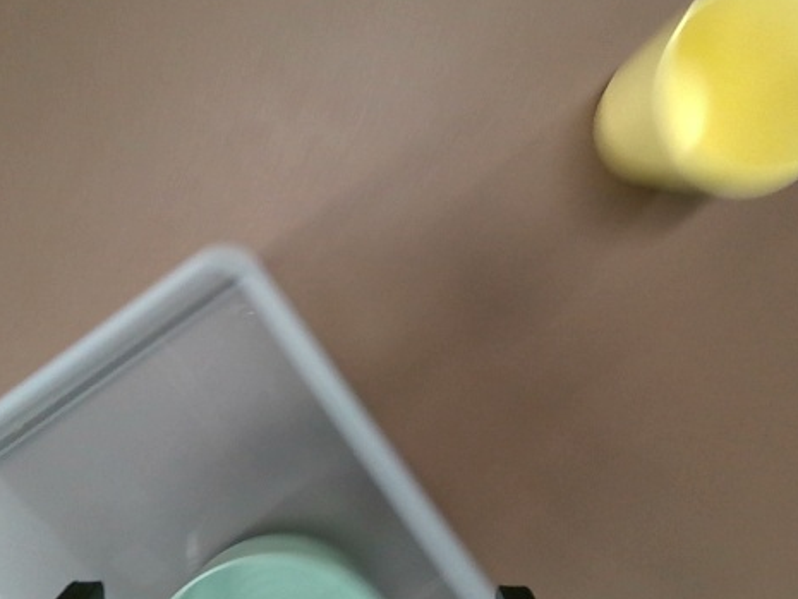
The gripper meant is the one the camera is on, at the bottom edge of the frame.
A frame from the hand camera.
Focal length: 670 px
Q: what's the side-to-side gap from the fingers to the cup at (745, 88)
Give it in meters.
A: right 0.189
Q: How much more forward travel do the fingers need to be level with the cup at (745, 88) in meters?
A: 0.145
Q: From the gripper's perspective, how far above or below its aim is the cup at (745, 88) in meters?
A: up 0.165
